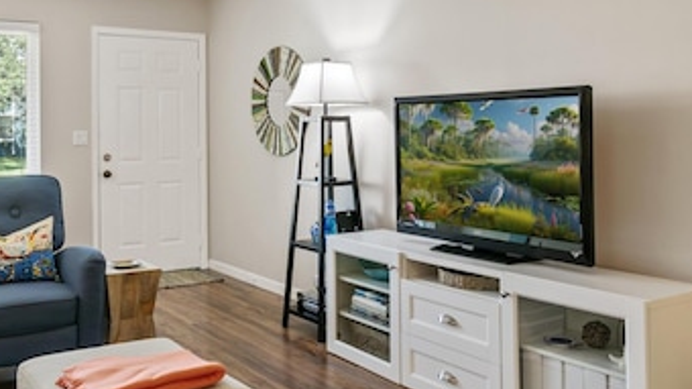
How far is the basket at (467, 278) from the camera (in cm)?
322.9
